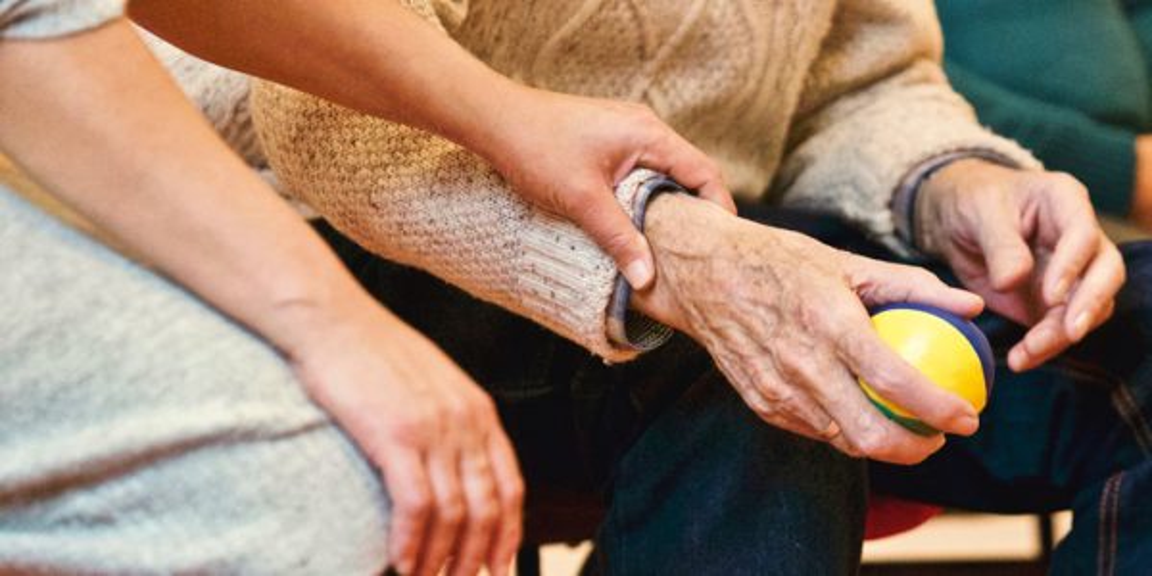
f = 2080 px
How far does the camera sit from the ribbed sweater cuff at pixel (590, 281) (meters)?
0.960

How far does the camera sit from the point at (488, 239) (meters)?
0.987

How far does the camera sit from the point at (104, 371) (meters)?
0.764

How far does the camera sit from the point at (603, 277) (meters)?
0.957

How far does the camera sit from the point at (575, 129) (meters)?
0.958

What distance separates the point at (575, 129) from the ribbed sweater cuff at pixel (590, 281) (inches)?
2.8

